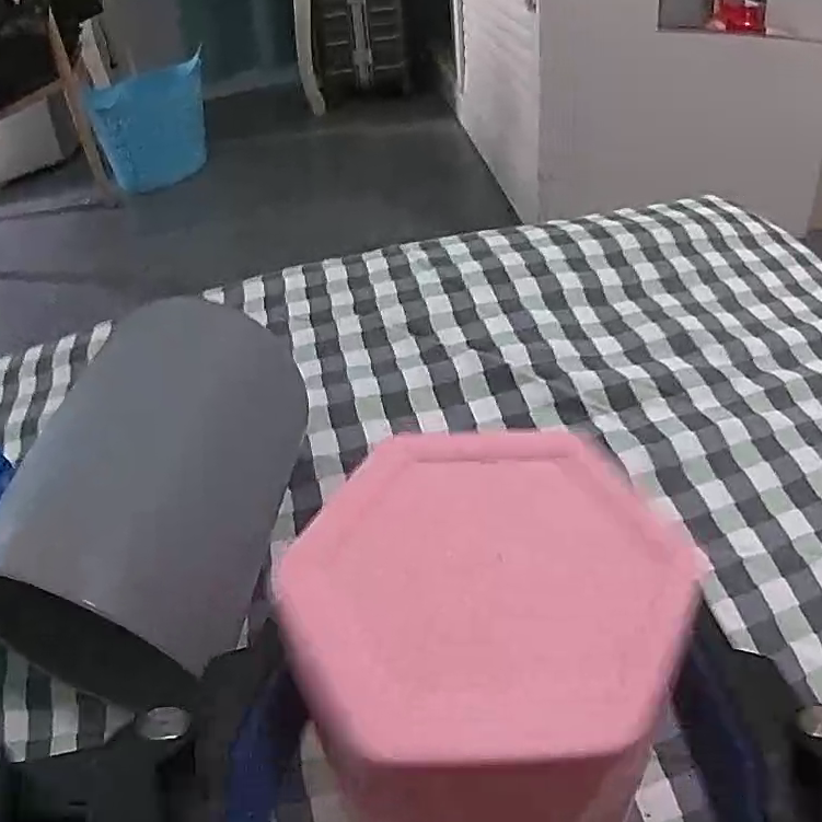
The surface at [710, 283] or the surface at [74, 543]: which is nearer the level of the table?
The one that's lower is the surface at [710, 283].
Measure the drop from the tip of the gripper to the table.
To bring its tips level with the table, the hand must descend 45 mm.
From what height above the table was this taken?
The camera is 163 mm above the table.
